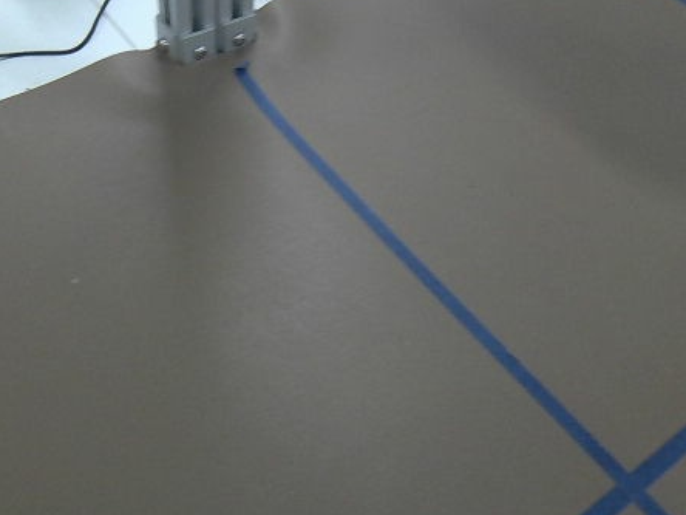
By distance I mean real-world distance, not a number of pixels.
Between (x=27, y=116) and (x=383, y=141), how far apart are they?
9.19 inches

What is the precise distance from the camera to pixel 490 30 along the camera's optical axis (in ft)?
1.894

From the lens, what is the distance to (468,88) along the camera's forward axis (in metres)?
0.530

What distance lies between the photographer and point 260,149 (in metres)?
0.463

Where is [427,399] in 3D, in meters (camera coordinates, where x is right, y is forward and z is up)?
(0.043, 0.373, -0.073)

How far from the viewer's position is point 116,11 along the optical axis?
0.683 m

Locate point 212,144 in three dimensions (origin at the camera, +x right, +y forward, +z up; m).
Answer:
(-0.084, 0.459, 0.073)

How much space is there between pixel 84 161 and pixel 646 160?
0.377 m

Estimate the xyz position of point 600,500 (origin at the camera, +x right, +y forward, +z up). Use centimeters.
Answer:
(12.4, 35.5, -11.7)

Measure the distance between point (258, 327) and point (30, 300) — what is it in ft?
0.402

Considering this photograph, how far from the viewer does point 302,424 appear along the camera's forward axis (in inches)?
13.95

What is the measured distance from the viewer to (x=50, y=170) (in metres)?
0.426

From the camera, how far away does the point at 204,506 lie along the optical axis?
1.061 feet

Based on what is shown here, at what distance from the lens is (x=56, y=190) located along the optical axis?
418 millimetres

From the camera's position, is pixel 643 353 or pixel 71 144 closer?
pixel 643 353

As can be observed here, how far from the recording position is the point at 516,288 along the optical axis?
426 millimetres

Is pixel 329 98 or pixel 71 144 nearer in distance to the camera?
pixel 71 144

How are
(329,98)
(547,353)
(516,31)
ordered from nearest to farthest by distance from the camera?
(547,353)
(329,98)
(516,31)

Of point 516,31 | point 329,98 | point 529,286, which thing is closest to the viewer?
point 529,286

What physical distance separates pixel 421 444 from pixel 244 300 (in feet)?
0.394

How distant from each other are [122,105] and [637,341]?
34.8cm

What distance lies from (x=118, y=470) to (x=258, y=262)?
13.9 centimetres
